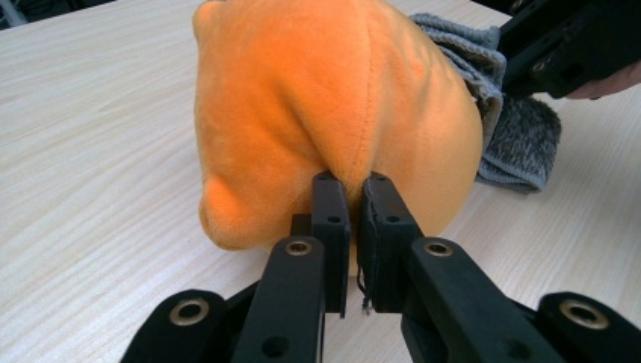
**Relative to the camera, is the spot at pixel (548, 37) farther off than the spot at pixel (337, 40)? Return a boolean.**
true

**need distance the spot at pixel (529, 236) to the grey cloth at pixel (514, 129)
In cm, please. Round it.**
7

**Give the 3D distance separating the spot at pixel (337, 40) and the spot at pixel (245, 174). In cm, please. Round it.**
5

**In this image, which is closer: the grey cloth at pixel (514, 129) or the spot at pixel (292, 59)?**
spot at pixel (292, 59)

